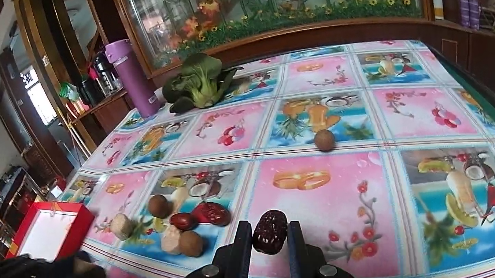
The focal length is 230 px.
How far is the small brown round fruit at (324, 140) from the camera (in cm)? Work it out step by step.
Physical size ~ 2.2 cm
Edge pixels: (322, 129), (326, 151)
Apparent size = sqrt((326 - 322)**2 + (151 - 129)**2) = 22 px
Depth = focal length * physical size / apparent size = 230 * 2.2 / 22 = 23.0 cm
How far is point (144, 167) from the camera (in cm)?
31.5
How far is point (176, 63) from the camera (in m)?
1.24
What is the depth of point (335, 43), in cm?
103.1
